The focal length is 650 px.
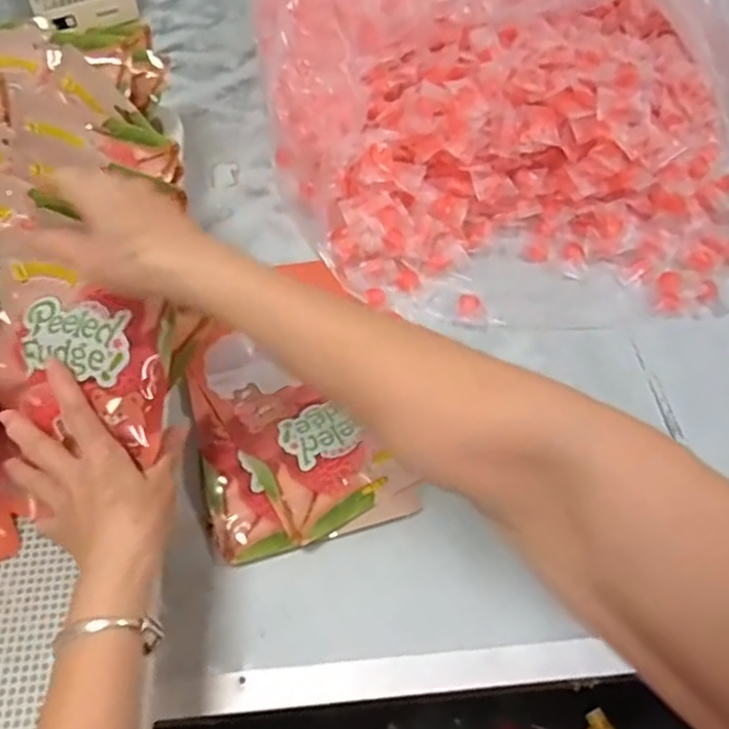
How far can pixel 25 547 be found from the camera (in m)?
0.474

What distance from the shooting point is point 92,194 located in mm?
358

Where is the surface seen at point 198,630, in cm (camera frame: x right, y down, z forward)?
(-11.7, 18.7, 46.7)

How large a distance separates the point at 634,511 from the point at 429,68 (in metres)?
0.583

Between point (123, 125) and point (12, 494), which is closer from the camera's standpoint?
point (12, 494)

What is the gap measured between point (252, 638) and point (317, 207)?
0.389 metres

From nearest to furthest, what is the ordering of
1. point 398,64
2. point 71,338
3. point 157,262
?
point 157,262
point 71,338
point 398,64

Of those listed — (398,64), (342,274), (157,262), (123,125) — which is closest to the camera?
(157,262)

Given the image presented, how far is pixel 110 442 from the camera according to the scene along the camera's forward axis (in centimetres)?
42.8

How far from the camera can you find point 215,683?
1.482 ft

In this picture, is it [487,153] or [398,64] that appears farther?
[398,64]

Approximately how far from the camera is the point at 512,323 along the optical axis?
623 mm

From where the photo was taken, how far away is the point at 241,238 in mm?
682

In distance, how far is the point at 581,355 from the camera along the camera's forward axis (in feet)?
1.983

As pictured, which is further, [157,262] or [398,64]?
[398,64]

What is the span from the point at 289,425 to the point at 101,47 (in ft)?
1.268

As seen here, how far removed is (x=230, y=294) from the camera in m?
0.329

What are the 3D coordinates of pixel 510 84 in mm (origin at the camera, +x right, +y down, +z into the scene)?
(146, -282, 650)

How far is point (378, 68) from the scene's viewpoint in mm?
715

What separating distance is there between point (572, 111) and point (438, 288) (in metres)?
0.222

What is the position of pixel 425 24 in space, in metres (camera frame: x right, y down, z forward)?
(0.067, -0.377, 0.710)

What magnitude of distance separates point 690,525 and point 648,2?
730 mm

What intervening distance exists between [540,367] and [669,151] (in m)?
0.259
